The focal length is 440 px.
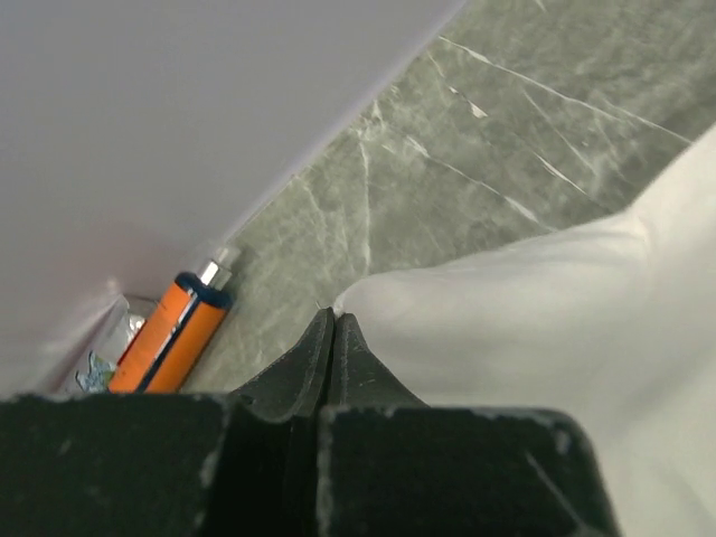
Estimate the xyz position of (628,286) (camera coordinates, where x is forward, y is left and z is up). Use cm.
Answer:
(27.3, -17.1, -1.0)

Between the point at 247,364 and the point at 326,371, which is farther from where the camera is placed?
the point at 247,364

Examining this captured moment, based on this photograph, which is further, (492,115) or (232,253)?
(232,253)

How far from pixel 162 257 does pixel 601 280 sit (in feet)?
1.238

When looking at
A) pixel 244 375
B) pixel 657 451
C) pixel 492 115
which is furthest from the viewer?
pixel 244 375

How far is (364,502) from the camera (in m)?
0.030

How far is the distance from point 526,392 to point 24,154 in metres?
0.363

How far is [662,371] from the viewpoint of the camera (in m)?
0.255

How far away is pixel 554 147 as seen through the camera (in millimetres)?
352

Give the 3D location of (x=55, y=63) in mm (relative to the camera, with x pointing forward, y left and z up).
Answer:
(255, 178, 123)

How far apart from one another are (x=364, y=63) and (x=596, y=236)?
25.3 centimetres

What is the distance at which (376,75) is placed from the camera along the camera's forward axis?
42.1cm

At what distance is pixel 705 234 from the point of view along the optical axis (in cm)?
25.1

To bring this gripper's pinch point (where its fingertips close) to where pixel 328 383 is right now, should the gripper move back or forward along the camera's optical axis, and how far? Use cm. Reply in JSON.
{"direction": "back", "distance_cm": 6.1}

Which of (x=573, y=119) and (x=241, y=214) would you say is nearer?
(x=573, y=119)

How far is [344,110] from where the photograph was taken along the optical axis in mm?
427

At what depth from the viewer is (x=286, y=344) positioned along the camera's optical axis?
1.314ft

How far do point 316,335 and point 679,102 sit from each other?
1.171ft

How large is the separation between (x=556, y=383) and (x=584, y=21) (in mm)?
304

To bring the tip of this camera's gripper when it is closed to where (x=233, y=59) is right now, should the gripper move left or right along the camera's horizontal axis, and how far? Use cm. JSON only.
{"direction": "left", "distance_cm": 8.5}

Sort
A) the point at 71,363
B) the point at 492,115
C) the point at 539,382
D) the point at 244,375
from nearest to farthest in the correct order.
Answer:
the point at 539,382, the point at 492,115, the point at 244,375, the point at 71,363

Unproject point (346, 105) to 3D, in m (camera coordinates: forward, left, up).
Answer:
(0.426, 0.010, 0.161)

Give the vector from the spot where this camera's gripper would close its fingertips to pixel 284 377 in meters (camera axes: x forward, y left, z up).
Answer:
(-0.060, 0.009, -0.004)

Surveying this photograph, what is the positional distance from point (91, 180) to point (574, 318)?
35.4 centimetres

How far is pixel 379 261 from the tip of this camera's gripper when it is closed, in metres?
0.239

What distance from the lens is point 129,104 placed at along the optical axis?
0.299 meters

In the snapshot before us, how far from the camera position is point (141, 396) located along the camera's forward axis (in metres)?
0.035
